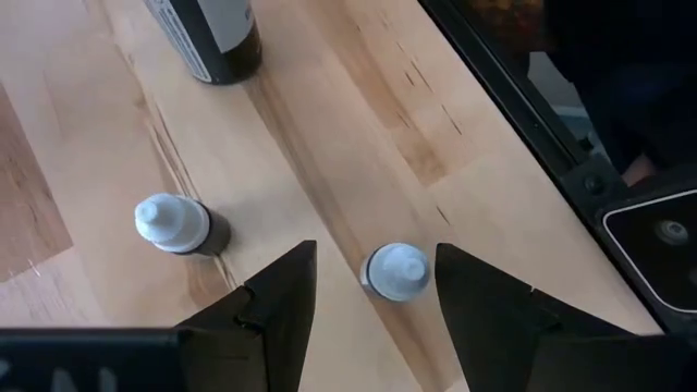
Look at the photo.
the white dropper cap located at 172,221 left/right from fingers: 6.0cm to the left.
